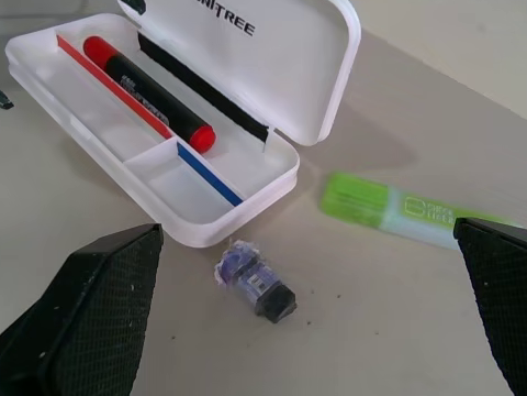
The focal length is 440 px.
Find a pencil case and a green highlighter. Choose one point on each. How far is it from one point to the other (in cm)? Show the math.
Pencil case: pixel (206, 76), depth ≈ 25.9 cm
Green highlighter: pixel (408, 209), depth ≈ 22.3 cm
Offset across the image ≈ 13.5 cm
Depth offset = 25.9 - 22.3 = 3.6 cm
Total distance = √(offset across the image² + depth offset²) = √(13.5² + 3.6²) = 14.0 cm
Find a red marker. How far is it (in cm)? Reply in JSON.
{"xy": [146, 94], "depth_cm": 24.5}
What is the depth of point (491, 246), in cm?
8.8
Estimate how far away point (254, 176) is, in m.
0.238
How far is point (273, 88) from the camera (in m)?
0.224
